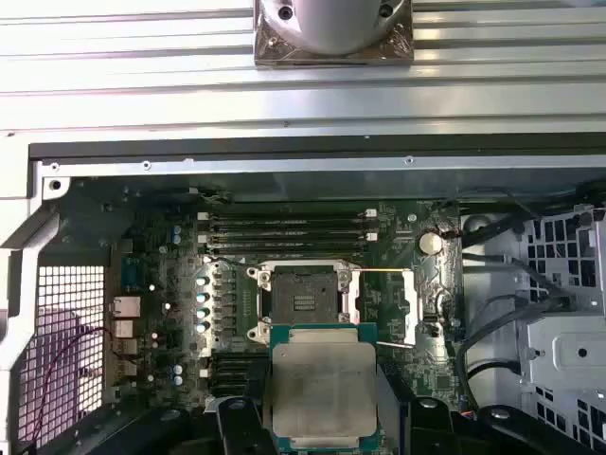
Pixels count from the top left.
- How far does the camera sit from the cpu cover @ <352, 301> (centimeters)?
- About 33.0 cm
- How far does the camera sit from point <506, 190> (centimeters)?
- About 29.9 cm
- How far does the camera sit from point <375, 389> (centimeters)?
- About 15.2 cm
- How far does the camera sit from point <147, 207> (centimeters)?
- About 34.0 cm
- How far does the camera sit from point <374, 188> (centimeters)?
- About 29.2 cm
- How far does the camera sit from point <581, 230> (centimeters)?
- About 27.3 cm
